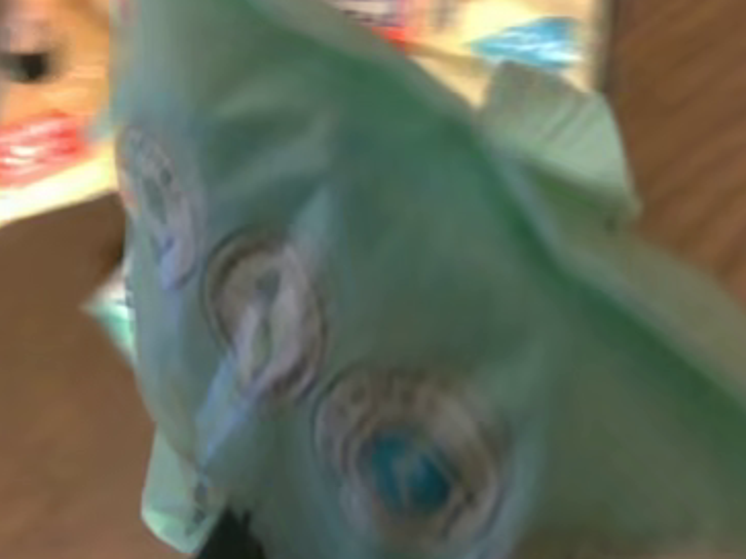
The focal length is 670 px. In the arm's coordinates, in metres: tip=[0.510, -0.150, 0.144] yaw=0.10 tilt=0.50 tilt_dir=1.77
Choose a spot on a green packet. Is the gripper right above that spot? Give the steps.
Green packet: at (418, 463)
Spot straight below the gripper: (358, 387)
Error right in the picture ≈ 0.011 m
Error up in the picture ≈ 0.012 m (as if seen from straight overhead; perspective puts the point's pixel below the landing spot)
Picture right, in the arm's axes = (cos(yaw), sin(yaw)) = (cos(0.10), sin(0.10)) = (0.995, 0.100)
Picture up, in the arm's axes = (-sin(yaw), cos(yaw)) = (-0.100, 0.995)
Move = error right × picture right + error up × picture up = 0.011 × (0.995, 0.100) + 0.012 × (-0.100, 0.995) = (0.010, 0.013) m
Target = tip + move = (0.510, -0.150) + (0.010, 0.013) = (0.520, -0.137) m
Length of the move = √(0.010² + 0.013²) = 0.016 m
Lined up (within 0.02 m)? 0.016 < 0.02, so yes
